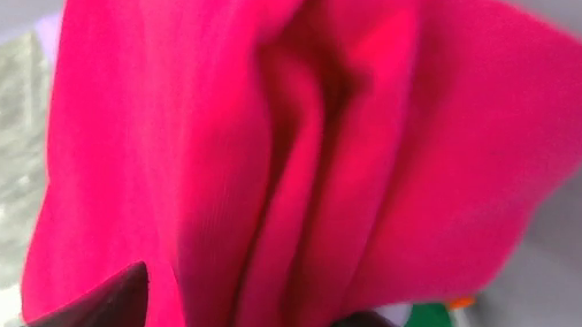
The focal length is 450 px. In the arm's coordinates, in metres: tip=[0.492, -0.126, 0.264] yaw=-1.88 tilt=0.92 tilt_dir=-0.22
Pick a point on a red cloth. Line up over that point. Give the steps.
Red cloth: at (316, 142)
Spot straight below the gripper: (221, 273)
Error right in the image ≈ 0.030 m
Error up in the image ≈ 0.034 m
Image right, in the arm's axes = (cos(yaw), sin(yaw)) = (cos(-1.88), sin(-1.88)) = (-0.304, -0.953)
Image up, in the arm's axes = (-sin(yaw), cos(yaw)) = (0.953, -0.304)
Move = error right × image right + error up × image up = 0.030 × (-0.304, -0.953) + 0.034 × (0.953, -0.304) = (0.023, -0.039) m
Target = tip + move = (0.492, -0.126) + (0.023, -0.039) = (0.515, -0.165) m
Length of the move = √(0.023² + (-0.039)²) = 0.045 m
Lined up to begin with (within 0.02 m)? 0.045 ≥ 0.02, so no
